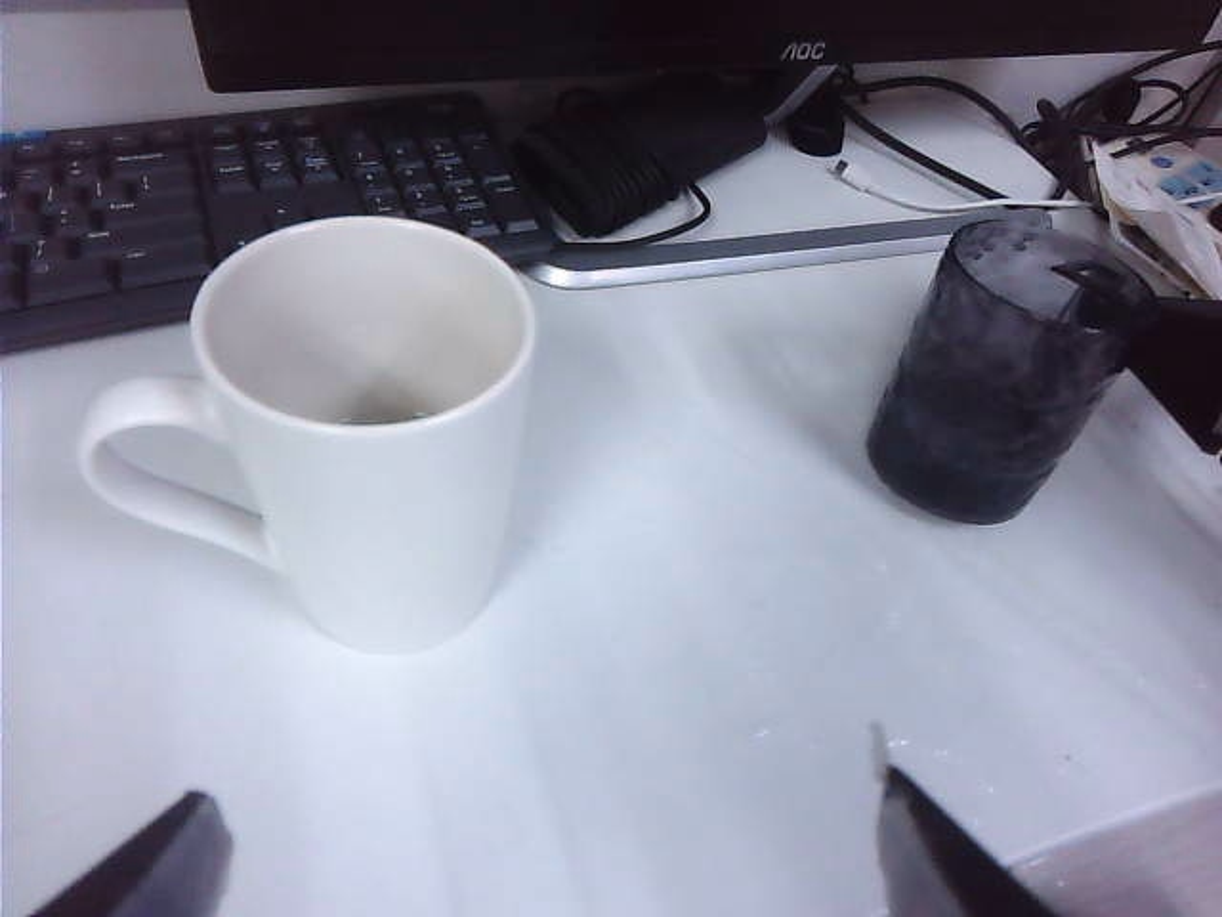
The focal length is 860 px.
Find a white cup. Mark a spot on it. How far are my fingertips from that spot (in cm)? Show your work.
Where the fingertips would meet: pixel (542, 808), depth ≈ 9.5 cm
White cup: pixel (373, 430), depth ≈ 20.0 cm
Forward = object depth - fingertip depth = 20.0 - 9.5 = 10.5 cm
Right of the fingertips ≈ -4.9 cm
Down from the fingertips ≈ -4.5 cm
Total distance = √(forward² + right² + down²) = √(10.5² + (-4.9)² + (-4.5)²) = 12.4 cm
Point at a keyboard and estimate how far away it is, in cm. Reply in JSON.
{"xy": [251, 191], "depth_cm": 39.7}
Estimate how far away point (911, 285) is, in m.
0.467
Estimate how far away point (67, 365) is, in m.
0.355
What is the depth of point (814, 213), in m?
0.492
